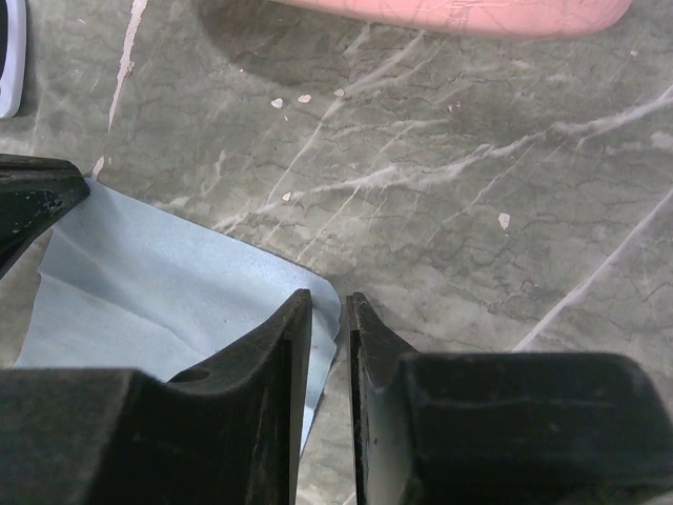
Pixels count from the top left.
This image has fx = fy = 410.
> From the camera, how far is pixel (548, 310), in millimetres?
141 millimetres, roughly.
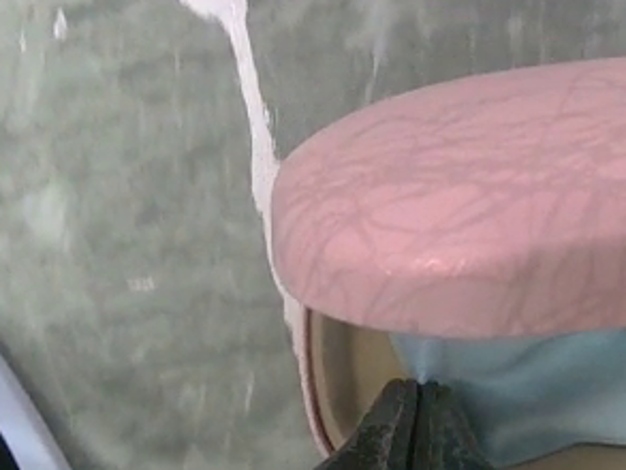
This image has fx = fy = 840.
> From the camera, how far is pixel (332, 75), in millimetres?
151 millimetres, roughly.
